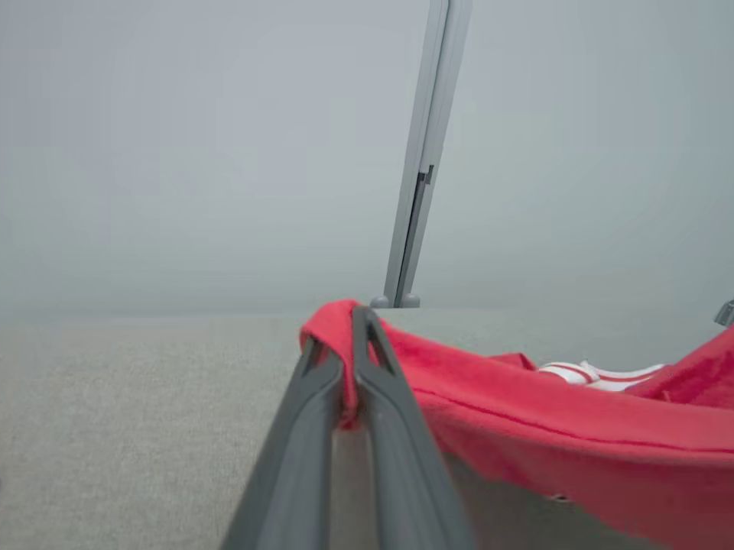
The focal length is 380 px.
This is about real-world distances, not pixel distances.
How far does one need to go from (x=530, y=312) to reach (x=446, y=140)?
1.057ft

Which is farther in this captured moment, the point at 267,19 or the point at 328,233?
the point at 328,233

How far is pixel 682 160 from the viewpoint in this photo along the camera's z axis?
0.76m

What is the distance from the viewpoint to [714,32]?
2.092 ft

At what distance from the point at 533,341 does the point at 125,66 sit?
603 mm

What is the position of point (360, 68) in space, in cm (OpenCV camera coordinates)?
(-1.0, -30.4, 54.2)

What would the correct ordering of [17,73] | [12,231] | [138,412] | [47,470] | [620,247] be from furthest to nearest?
[620,247] > [12,231] > [17,73] > [138,412] > [47,470]

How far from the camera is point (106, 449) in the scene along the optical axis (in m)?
0.23

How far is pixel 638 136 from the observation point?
2.336 feet

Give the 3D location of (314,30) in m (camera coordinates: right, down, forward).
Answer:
(-0.073, -0.338, 0.504)

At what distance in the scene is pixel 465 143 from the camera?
0.65 meters

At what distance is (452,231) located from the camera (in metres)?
0.72

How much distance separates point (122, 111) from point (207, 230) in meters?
0.20

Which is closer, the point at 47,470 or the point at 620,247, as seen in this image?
the point at 47,470

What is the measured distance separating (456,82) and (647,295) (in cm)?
71.1

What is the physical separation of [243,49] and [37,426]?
0.48m

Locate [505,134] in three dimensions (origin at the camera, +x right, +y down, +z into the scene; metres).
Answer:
(0.240, -0.245, 0.654)

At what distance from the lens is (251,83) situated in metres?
0.51

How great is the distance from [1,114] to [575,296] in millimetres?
1068

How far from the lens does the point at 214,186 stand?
0.56 m

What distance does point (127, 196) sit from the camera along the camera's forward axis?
1.754 ft

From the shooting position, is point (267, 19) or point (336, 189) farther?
point (336, 189)

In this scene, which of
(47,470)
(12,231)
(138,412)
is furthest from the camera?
(12,231)
